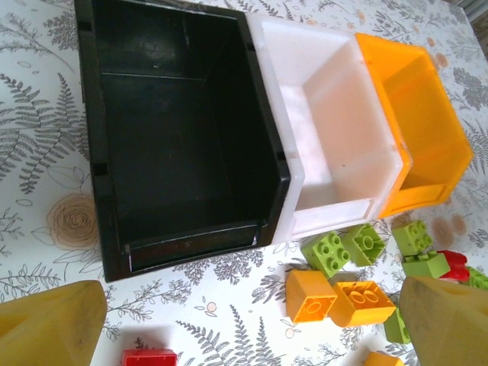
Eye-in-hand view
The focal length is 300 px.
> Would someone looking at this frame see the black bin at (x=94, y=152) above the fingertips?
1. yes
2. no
1
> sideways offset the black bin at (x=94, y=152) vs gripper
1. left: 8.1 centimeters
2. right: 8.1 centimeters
1
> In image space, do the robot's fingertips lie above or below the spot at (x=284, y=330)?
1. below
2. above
2
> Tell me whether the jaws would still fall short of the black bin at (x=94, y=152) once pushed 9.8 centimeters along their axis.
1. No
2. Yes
1
